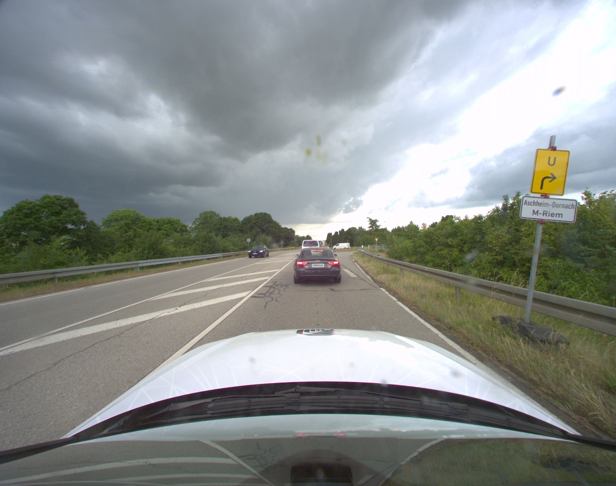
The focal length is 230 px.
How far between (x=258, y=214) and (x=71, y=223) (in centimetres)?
4859

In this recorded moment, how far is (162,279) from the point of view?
10.5m

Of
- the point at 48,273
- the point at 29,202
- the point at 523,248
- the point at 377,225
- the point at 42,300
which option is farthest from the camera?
the point at 377,225

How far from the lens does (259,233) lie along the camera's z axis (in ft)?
226

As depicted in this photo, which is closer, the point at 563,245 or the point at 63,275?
the point at 63,275

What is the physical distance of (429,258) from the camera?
2456cm

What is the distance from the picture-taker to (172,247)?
19.5 metres

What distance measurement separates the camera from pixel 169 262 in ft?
49.8

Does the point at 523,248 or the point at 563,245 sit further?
the point at 523,248

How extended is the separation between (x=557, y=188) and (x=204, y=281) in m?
10.5

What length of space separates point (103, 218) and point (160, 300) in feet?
154

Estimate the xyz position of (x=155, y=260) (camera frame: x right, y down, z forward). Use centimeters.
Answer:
(-943, 115, 1384)

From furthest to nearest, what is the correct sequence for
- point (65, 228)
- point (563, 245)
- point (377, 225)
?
point (377, 225)
point (65, 228)
point (563, 245)

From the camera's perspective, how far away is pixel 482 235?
20104mm

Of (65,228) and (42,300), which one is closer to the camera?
(42,300)

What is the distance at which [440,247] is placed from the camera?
2466 cm

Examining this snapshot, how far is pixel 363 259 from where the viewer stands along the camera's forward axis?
18.0 metres

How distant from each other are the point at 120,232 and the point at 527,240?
51.8 m

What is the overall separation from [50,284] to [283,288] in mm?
8697

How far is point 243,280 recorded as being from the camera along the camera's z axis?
9910mm

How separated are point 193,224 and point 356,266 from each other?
7374 cm

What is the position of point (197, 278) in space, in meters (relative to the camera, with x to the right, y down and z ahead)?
(-5.27, 1.69, 10.55)

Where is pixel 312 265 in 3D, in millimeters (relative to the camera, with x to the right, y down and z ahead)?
(9, 832, 8222)
